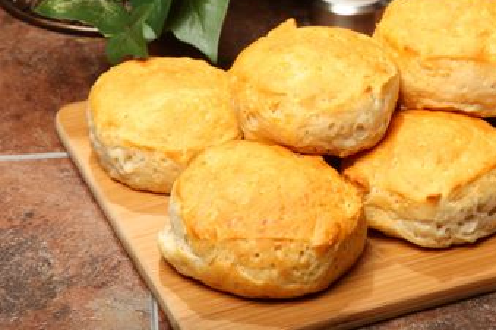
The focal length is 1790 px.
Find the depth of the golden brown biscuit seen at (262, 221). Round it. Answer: 71cm
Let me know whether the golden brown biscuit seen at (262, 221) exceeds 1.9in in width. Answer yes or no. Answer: yes
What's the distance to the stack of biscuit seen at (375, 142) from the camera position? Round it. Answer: 75cm
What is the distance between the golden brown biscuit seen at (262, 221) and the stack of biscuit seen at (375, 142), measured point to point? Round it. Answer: 7cm
